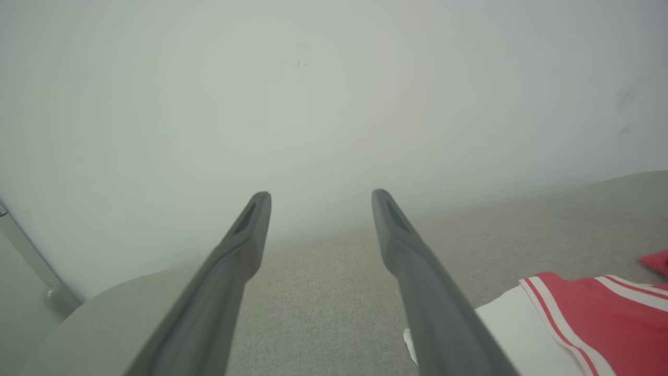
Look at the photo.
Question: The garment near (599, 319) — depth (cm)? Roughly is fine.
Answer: 19 cm.

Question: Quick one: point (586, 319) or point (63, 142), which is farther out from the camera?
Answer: Point (63, 142).

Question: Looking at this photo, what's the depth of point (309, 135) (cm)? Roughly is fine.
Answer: 50 cm.

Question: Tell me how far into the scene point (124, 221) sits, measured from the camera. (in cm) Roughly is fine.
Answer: 53 cm.

